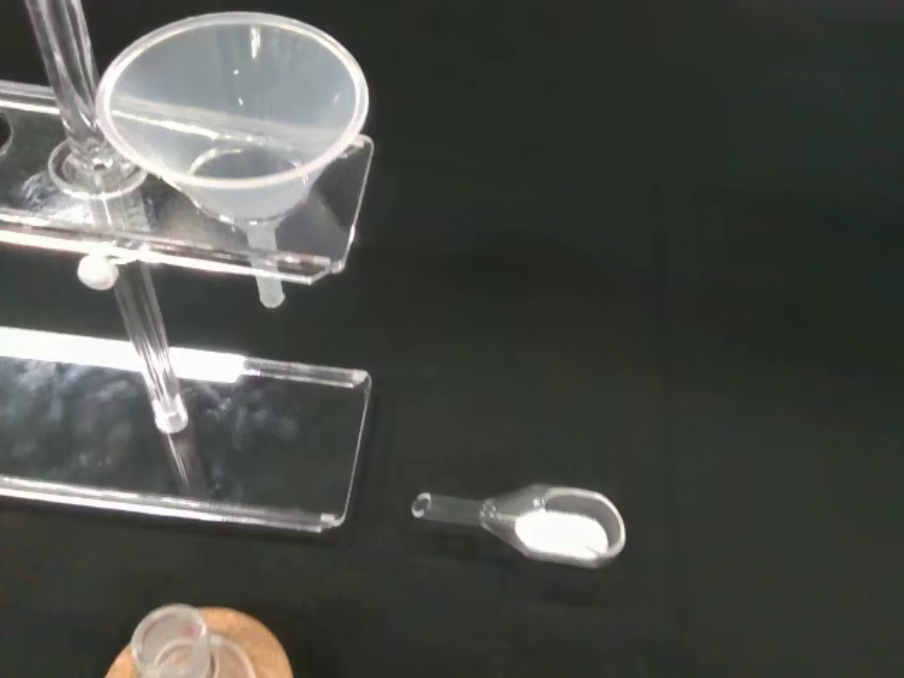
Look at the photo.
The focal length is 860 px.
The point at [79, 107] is 8.0 in above the table.
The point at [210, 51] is 8.3 in above the table.
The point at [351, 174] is 7.1 in above the table.
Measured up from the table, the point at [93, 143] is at 7.4 in.
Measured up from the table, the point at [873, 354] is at 0.0 in.
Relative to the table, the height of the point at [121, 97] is 8.3 in.
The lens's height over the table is 15.6 in.
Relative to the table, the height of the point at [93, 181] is 7.0 in.
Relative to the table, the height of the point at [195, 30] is 8.6 in.
